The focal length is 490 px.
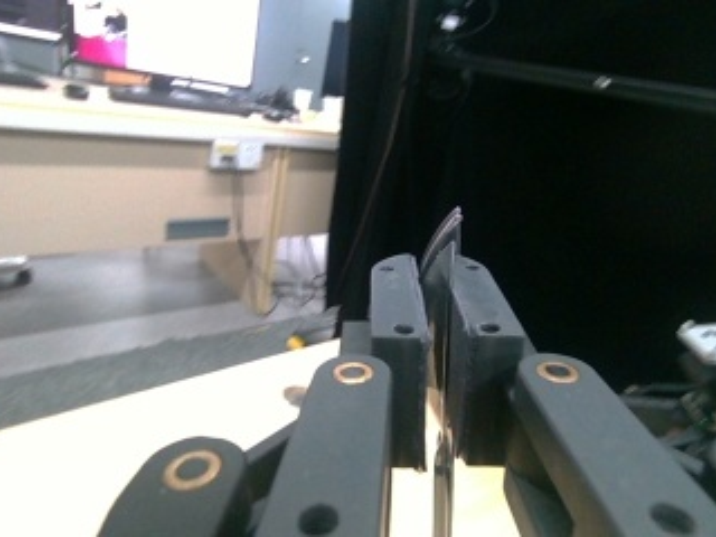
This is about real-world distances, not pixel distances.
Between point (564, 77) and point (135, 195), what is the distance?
121.2 cm

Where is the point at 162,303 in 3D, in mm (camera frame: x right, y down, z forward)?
(-724, 129, 1823)

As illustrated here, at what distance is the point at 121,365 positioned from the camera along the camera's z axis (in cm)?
145.1

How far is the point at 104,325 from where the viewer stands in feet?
5.332

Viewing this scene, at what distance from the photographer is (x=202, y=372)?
148.0cm

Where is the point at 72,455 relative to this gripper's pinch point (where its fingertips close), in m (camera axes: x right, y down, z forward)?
(-0.268, 0.160, 0.327)

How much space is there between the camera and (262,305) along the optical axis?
1860 mm

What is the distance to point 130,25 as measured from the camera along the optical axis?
1.590m

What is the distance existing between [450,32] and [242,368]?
1.207 meters

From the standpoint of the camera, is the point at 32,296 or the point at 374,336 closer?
the point at 374,336

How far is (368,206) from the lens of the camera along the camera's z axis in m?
1.543

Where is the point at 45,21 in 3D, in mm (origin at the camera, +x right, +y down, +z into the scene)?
(-1005, -797, 1589)

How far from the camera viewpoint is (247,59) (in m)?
1.841

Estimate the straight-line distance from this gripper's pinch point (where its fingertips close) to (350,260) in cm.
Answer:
151.1

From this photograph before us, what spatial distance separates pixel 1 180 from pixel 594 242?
1.496m

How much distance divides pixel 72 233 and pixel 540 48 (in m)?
1.367

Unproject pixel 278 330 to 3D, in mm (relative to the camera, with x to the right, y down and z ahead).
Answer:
(-290, 227, 1800)

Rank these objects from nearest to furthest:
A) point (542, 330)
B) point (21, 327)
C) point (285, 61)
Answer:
point (542, 330) → point (21, 327) → point (285, 61)

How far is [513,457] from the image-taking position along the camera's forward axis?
78 mm

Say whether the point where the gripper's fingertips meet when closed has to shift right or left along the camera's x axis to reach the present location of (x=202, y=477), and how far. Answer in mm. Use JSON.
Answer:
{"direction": "left", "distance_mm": 31}

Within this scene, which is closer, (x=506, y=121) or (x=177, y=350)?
(x=506, y=121)

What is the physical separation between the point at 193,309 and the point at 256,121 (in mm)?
720

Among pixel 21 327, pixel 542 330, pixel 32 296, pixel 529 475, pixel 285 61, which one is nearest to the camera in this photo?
pixel 529 475

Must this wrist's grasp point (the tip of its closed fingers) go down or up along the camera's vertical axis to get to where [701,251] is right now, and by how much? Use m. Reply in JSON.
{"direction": "up", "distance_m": 0.044}

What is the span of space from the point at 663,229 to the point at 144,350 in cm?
148.6

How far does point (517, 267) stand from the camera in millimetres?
1397

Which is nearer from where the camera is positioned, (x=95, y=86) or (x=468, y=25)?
(x=468, y=25)
